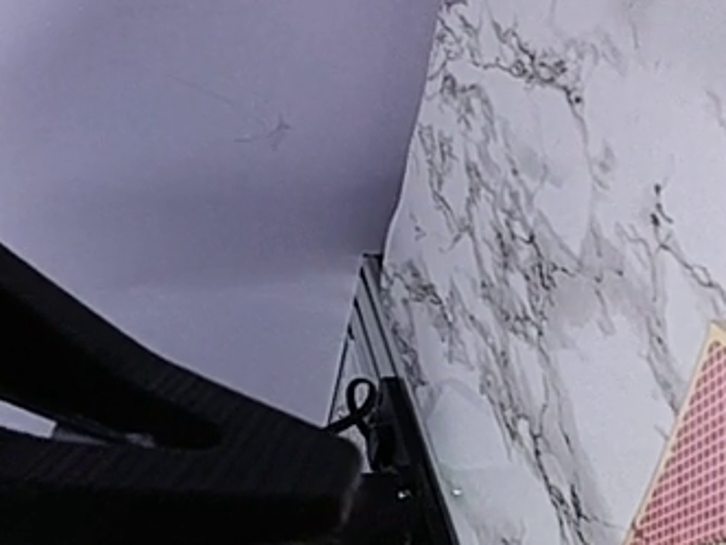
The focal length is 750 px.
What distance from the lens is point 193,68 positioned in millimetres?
482

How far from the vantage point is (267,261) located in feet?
1.94

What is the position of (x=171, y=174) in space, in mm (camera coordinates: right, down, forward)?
(-138, -71, 529)

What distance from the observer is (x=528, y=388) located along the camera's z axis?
0.32 m

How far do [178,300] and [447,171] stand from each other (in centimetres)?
27.7

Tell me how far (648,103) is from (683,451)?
0.385 feet

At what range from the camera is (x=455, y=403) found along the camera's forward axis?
40.3 centimetres

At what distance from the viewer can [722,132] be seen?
8.05 inches

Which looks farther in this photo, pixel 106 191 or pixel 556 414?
pixel 106 191

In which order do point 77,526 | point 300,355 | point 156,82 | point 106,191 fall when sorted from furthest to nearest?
point 300,355
point 106,191
point 156,82
point 77,526

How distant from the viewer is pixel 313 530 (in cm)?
7.2

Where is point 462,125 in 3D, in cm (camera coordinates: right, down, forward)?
(5.5, -8.0, 40.7)

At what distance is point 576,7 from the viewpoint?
0.935 feet

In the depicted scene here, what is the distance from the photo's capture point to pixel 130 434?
92mm

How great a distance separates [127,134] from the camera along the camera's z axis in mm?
503

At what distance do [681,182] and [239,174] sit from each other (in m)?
0.37

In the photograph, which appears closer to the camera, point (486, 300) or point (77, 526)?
point (77, 526)

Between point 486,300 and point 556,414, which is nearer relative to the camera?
point 556,414

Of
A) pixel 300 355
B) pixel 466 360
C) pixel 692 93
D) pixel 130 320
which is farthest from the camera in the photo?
pixel 300 355

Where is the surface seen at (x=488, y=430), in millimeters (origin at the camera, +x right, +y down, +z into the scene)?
(62, 77, 362)

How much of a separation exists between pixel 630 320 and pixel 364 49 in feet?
1.01

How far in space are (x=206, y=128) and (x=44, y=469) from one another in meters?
0.47

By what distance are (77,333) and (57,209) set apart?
1.553 feet
